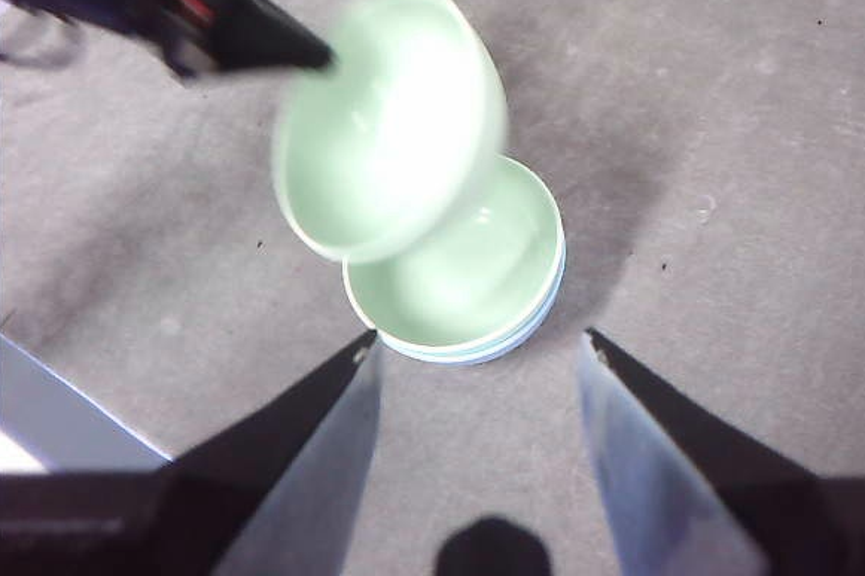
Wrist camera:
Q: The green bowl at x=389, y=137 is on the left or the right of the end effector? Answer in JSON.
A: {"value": "left"}
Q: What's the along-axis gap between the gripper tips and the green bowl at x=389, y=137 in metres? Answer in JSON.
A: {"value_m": 0.259}
